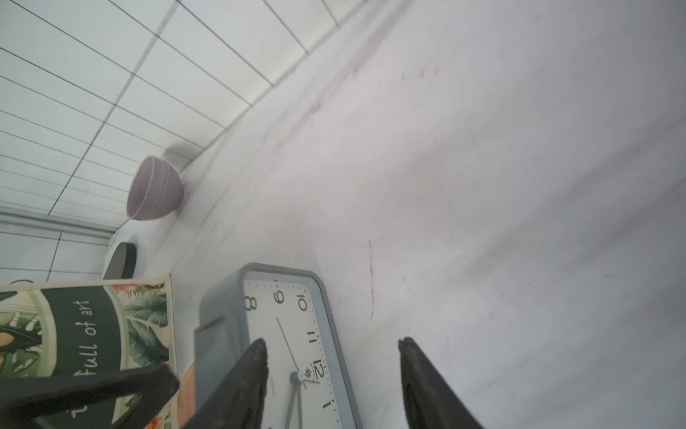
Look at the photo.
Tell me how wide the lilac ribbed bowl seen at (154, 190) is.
0.110 m
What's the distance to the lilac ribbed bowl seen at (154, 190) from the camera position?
0.406 m
